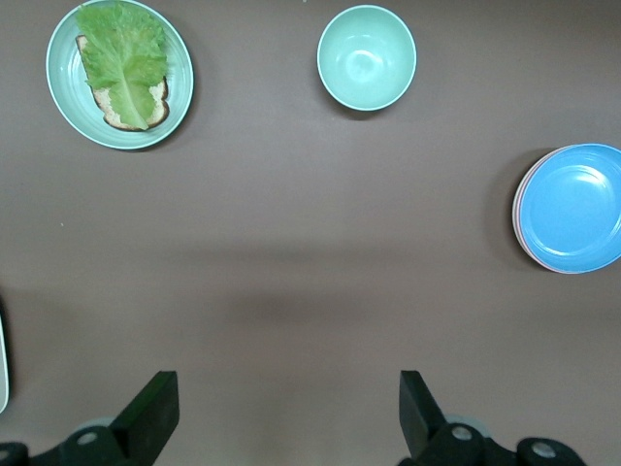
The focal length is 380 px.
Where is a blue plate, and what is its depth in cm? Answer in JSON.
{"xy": [570, 206], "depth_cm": 59.3}
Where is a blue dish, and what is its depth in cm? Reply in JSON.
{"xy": [367, 49], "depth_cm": 54.1}
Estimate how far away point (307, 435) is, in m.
0.655
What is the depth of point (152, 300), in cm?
60.3
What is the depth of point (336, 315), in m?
0.618
